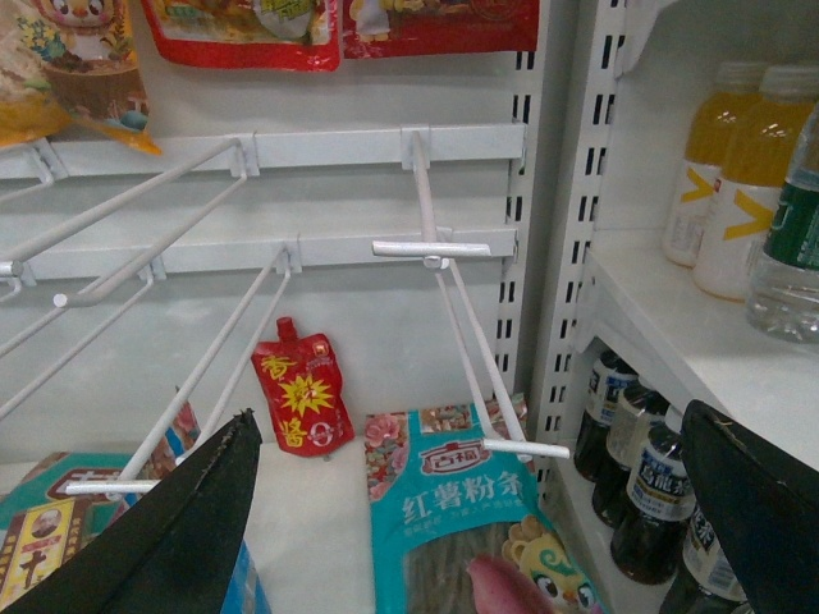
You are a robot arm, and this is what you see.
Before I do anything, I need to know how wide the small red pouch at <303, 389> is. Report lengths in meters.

0.090 m

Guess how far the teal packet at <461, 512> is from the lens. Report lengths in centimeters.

48.9 cm

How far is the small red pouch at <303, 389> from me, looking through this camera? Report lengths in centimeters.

59.1 cm

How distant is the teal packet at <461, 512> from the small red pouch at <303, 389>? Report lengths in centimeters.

22.5 cm

